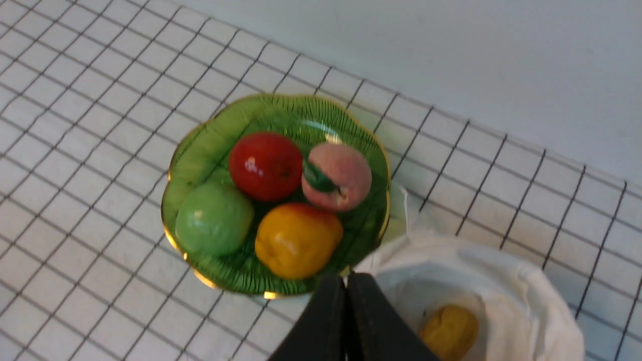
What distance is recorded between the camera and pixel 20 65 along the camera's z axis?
62.9 cm

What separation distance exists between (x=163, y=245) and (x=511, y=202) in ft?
1.330

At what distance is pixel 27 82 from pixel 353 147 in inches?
18.06

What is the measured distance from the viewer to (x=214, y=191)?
1.513ft

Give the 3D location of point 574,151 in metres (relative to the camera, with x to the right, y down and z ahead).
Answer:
(0.289, -0.045, 0.543)

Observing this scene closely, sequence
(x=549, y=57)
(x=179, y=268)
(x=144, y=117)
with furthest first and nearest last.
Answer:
1. (x=144, y=117)
2. (x=179, y=268)
3. (x=549, y=57)

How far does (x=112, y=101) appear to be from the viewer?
604 millimetres

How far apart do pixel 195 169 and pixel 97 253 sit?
145 mm

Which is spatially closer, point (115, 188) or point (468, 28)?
point (468, 28)

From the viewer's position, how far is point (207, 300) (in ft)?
1.613

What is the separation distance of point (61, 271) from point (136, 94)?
0.242 metres

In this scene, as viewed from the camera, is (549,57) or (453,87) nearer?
(549,57)

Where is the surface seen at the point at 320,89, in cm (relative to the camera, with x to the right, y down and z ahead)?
(-1.4, -13.1, 60.4)

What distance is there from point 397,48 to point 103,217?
0.396 m

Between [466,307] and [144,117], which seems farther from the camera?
[144,117]

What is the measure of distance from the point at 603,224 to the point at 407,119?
0.256 metres

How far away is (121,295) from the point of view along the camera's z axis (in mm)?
500

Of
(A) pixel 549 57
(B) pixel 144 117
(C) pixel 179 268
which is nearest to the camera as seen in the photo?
(A) pixel 549 57

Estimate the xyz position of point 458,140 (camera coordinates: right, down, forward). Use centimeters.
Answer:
(15.9, -6.0, 56.7)

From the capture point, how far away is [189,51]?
0.635 meters

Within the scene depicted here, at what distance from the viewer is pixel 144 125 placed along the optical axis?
1.928 feet

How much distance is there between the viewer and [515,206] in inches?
20.89

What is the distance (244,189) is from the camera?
48.3 cm
